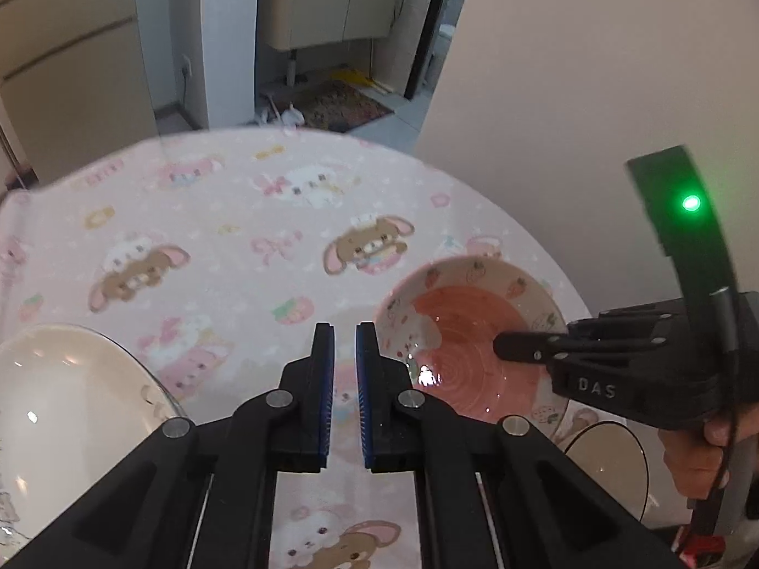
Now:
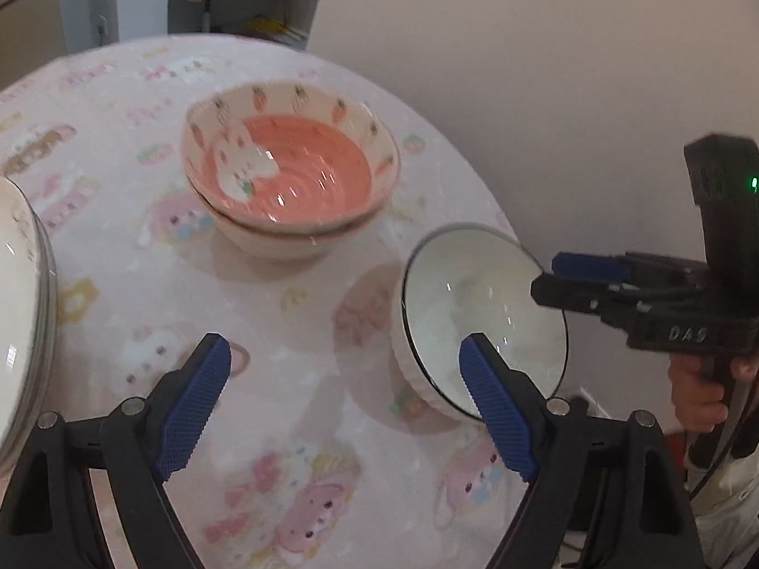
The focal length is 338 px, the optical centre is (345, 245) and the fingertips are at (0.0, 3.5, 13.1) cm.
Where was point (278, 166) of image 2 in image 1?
[441, 334]
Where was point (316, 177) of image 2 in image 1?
[478, 344]
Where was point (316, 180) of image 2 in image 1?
[478, 349]
